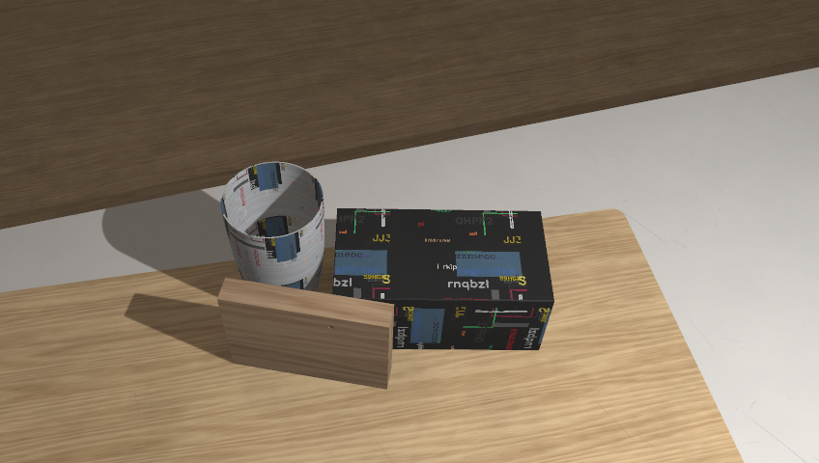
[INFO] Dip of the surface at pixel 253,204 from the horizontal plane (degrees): 88
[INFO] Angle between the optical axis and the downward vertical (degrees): 39
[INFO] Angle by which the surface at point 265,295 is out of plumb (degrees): 90
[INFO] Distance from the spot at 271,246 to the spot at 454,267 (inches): 6
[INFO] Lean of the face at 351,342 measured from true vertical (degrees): 0
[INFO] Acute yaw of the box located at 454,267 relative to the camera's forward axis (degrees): 86
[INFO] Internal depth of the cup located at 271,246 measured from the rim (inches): 5
